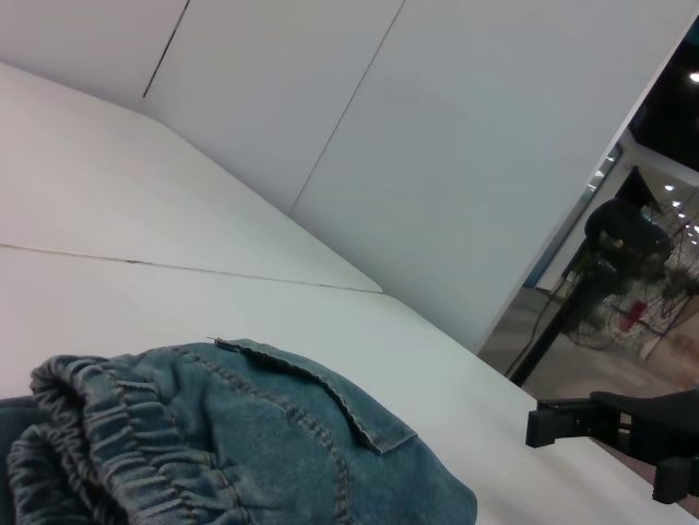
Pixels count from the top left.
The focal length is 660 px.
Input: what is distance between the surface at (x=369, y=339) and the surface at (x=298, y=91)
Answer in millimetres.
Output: approx. 564 mm
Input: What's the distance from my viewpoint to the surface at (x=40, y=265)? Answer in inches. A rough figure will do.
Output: approx. 18 in
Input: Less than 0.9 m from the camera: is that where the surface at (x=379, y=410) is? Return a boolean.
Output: true
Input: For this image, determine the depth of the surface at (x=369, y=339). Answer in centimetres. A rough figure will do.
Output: approx. 70 cm
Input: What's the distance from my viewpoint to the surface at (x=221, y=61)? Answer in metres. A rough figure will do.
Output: approx. 1.20 m
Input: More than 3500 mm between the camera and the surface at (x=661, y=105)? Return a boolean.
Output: true
